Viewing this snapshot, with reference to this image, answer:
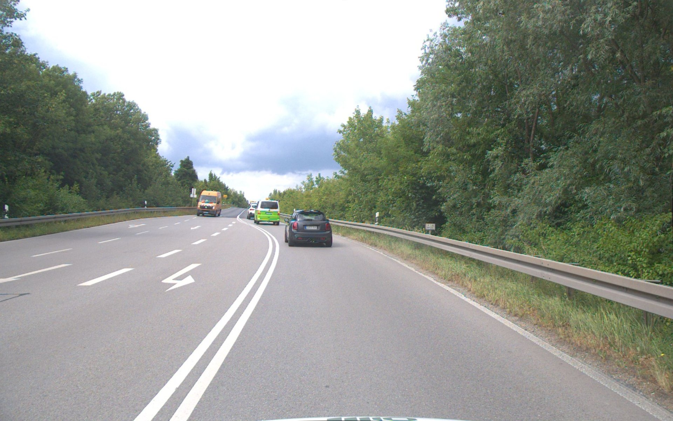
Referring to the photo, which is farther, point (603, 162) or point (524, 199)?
point (524, 199)

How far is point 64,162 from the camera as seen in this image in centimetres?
5009

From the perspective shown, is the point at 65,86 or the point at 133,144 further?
the point at 133,144

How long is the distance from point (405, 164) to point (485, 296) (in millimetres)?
17663

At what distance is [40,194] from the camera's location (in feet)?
105

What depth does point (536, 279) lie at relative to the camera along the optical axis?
31.7ft

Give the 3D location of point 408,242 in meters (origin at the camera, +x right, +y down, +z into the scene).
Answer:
(2.40, 1.20, 20.26)

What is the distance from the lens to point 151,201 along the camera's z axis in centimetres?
5482

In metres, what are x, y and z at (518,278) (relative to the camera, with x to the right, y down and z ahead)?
(3.26, 1.25, 10.42)

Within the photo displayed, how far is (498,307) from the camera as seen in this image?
28.7 ft

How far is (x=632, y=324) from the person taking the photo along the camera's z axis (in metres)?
6.31

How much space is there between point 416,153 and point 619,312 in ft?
77.1

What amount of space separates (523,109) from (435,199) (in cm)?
998

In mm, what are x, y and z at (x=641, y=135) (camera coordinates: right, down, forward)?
(7356, -1681, 13875)

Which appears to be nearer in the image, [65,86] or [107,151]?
[65,86]

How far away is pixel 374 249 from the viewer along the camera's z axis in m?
20.7

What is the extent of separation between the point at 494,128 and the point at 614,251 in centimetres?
890

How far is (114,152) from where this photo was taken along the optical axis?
59.8m

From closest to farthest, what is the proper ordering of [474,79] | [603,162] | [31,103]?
1. [603,162]
2. [474,79]
3. [31,103]

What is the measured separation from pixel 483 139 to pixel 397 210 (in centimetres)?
743

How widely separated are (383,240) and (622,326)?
17.2m

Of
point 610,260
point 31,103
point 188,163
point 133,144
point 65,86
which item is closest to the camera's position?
point 610,260

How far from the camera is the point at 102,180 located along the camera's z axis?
2087 inches
